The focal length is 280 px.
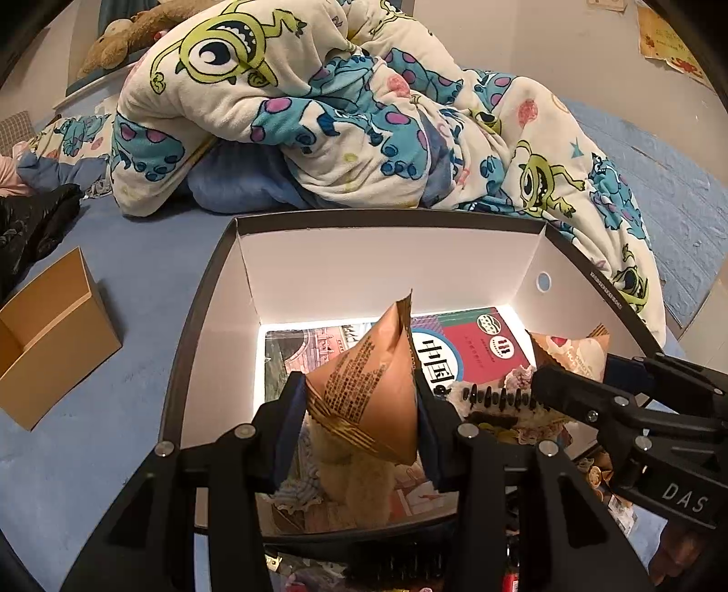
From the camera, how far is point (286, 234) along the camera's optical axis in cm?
21.5

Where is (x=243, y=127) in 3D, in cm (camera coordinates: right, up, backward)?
(-15.9, 24.9, -31.2)

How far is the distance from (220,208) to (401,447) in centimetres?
50.8

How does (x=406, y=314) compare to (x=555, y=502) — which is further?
(x=406, y=314)

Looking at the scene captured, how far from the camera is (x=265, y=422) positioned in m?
0.08

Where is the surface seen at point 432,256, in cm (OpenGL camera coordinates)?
(6.9, 4.5, -24.9)

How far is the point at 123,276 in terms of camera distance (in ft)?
1.08

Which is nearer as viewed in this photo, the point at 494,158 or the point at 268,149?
the point at 268,149

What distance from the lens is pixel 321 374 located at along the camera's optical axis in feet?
0.34

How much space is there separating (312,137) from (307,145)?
16mm

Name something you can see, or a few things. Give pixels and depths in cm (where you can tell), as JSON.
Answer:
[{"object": "small open brown cardboard box", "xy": [50, 337]}, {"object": "large open box", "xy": [328, 255], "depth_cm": 23.4}, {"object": "bunched monster-print blanket", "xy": [346, 109]}]

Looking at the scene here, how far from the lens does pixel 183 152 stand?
36.4 cm

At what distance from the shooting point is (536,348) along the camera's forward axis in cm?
11.5

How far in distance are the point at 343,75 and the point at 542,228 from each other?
41.6 centimetres

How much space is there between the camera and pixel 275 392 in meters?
0.22

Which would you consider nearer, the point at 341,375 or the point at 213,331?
the point at 341,375

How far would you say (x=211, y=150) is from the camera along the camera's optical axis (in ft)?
1.29

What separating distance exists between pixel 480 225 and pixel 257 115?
32.5cm
